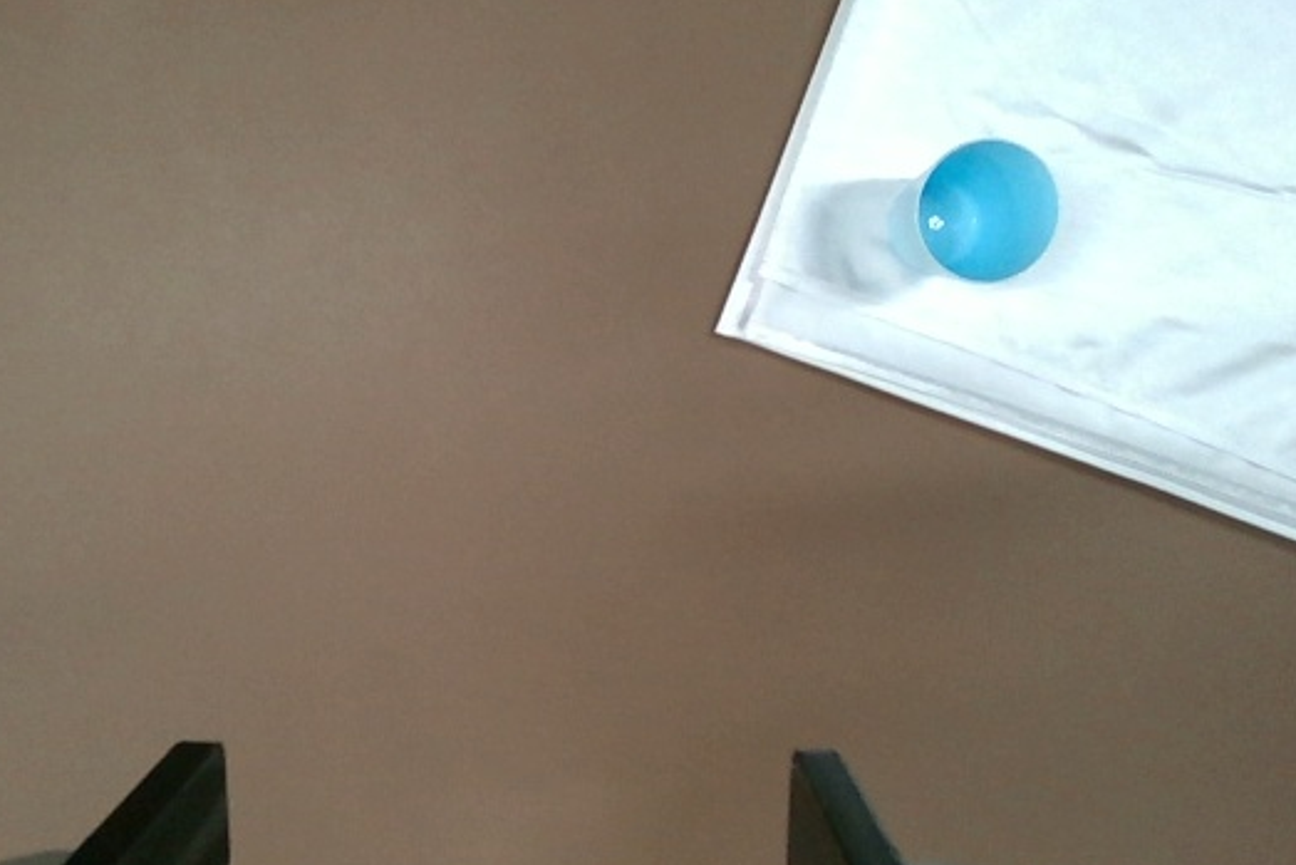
What's the camera depth reading for the blue cup at (987, 209) (m)? Roughly is fine. -> 0.54m.
Width across the blue cup at (987, 209), please. [m] Roughly is fine. -> 0.07m.
